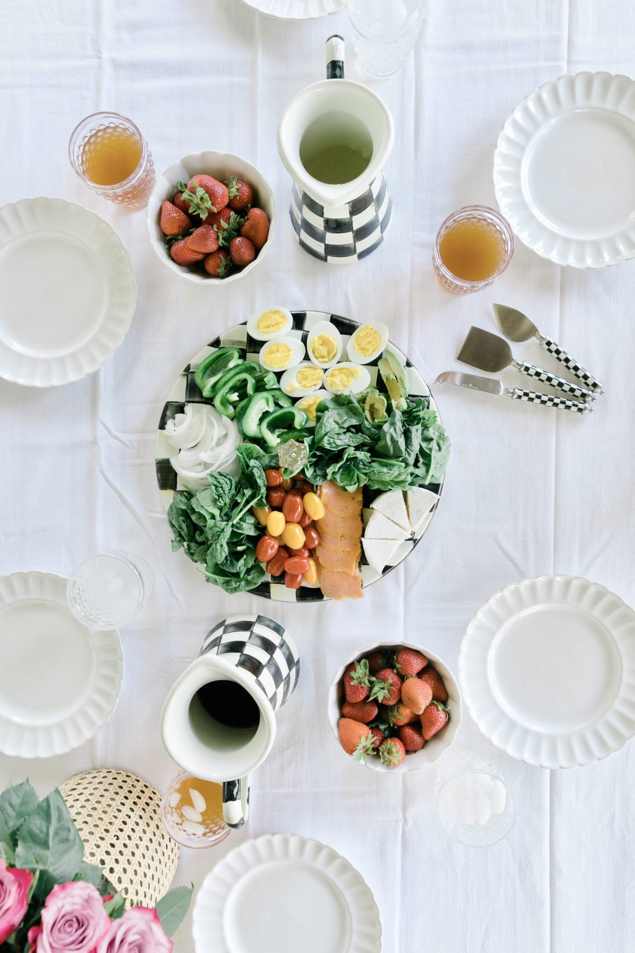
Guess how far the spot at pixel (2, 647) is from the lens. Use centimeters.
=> Approximately 114.2 cm
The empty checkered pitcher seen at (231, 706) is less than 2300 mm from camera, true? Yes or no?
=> Yes
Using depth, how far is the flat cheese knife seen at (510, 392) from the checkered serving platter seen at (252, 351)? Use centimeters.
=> Approximately 32.9 cm
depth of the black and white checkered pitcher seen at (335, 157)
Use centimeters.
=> Approximately 105.9 cm
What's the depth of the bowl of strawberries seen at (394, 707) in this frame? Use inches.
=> Approximately 42.6 in
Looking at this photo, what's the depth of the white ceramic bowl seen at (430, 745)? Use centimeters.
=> Approximately 108.3 cm
